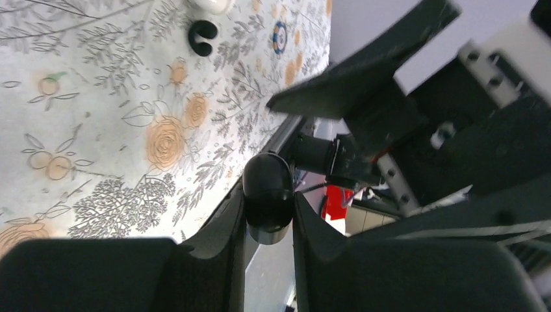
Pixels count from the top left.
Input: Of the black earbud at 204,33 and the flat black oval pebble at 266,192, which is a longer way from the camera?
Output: black earbud
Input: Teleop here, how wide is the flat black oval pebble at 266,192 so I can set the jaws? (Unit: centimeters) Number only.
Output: 2.2
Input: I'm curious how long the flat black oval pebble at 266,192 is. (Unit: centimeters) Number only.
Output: 4.6
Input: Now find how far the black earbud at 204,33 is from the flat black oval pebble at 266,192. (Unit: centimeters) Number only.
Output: 15.5
